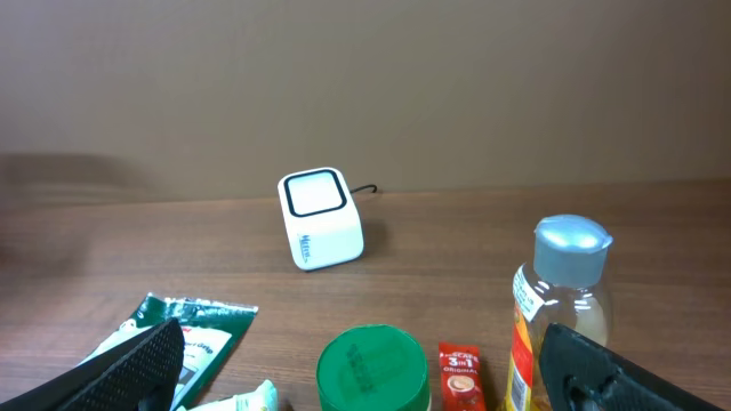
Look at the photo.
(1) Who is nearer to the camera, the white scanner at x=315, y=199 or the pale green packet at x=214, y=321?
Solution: the pale green packet
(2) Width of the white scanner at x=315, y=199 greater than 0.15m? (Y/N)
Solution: N
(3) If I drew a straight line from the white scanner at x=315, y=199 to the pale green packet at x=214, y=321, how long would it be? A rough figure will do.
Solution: 18cm
